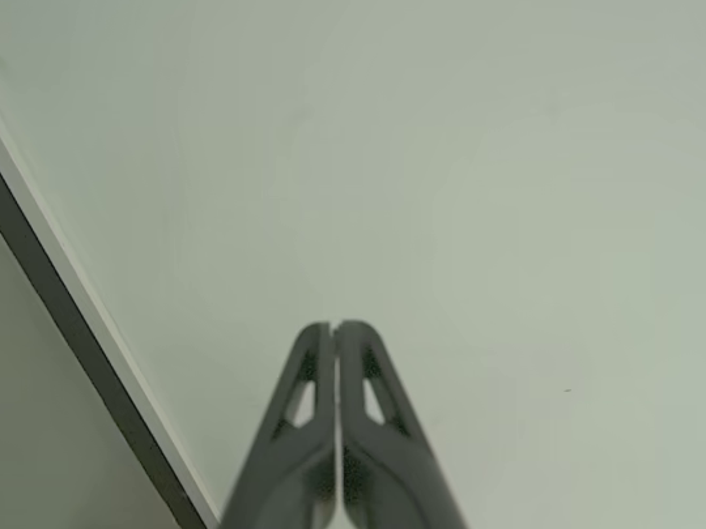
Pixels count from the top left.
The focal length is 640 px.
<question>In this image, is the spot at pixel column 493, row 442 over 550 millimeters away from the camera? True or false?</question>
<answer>True</answer>
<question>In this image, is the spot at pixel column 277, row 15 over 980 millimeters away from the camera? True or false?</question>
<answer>False</answer>
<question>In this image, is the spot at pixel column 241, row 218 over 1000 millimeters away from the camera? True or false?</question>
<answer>False</answer>
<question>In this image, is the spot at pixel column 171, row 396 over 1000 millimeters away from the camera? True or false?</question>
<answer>False</answer>
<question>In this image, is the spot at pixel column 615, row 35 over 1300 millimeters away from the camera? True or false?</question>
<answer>False</answer>
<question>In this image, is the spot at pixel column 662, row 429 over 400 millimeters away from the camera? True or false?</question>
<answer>True</answer>
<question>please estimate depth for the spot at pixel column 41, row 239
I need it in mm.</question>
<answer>Approximately 717 millimeters</answer>
